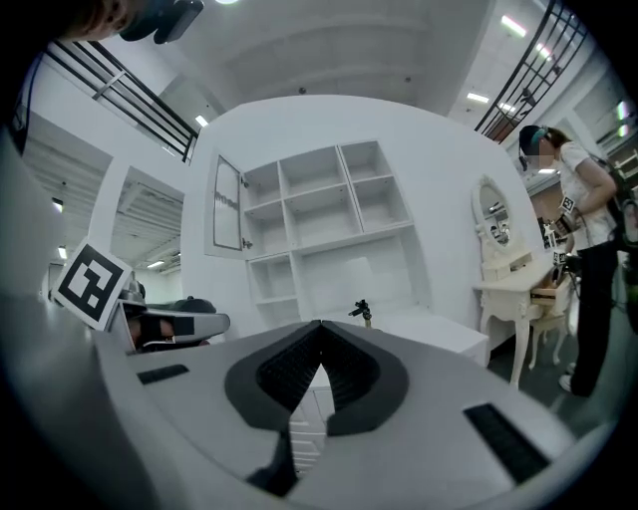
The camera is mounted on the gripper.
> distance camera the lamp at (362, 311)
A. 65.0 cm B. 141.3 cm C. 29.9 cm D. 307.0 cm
A
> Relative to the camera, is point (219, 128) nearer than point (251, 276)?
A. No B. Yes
A
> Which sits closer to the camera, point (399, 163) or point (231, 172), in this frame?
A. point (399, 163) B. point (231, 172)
B
